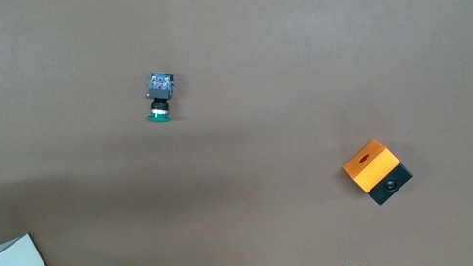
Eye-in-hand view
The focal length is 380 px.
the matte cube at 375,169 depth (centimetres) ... 58.4
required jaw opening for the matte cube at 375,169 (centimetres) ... 8.9
